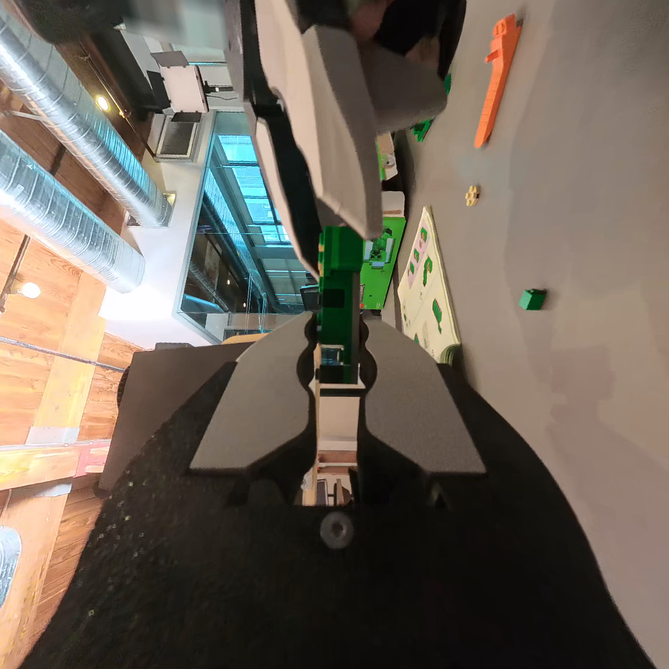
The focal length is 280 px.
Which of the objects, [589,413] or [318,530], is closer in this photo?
[318,530]

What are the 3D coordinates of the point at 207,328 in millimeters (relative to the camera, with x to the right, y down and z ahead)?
(-1777, -85, 3916)

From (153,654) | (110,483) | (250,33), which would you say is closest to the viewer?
(153,654)

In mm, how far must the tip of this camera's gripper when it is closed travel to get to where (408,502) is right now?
99

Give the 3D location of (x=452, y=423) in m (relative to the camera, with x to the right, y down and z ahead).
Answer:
(0.031, 0.023, 0.074)

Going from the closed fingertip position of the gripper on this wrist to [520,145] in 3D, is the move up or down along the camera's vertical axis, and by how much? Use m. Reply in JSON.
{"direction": "up", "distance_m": 0.116}

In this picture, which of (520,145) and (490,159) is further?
(490,159)

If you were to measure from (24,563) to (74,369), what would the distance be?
59.58 inches

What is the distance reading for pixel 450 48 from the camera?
0.419 ft

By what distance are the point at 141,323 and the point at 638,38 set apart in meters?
3.674

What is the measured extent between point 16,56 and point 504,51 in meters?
2.940

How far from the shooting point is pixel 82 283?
9.602ft

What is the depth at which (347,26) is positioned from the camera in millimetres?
79

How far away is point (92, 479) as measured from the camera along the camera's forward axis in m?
3.042

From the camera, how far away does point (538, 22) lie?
0.560ft

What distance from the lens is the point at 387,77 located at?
0.094 m

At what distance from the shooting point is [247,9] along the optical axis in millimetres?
106

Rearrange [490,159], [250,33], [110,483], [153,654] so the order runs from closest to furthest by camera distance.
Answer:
[153,654] → [250,33] → [490,159] → [110,483]

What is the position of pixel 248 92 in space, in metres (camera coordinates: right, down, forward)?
(-0.042, -0.118, 0.137)

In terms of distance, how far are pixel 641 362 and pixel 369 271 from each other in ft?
1.589

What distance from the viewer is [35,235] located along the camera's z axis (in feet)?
6.692

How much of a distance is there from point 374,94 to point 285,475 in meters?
0.117

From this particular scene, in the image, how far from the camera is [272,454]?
6.6 cm

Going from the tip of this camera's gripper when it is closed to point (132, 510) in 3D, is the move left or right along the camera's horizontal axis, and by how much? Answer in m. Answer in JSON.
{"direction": "left", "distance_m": 0.040}

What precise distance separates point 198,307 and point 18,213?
2.171 meters

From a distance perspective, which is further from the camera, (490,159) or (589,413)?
(490,159)

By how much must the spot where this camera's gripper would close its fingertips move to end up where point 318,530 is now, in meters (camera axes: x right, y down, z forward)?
(-0.003, 0.044, -0.094)
